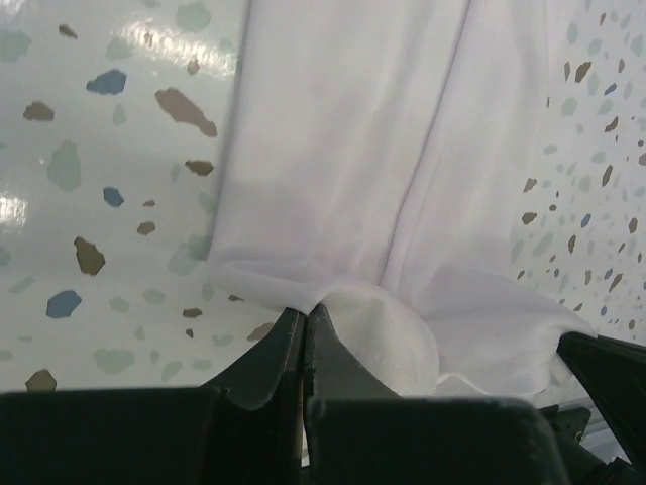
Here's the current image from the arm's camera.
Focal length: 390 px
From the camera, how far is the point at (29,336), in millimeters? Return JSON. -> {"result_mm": 182}
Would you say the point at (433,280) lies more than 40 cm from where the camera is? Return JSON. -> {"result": false}
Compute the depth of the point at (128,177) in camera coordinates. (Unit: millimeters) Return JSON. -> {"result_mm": 181}
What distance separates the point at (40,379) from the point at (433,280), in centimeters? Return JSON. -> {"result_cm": 23.3}
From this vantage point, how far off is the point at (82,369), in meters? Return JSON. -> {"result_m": 0.197}
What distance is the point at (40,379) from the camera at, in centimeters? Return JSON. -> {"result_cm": 19.0}
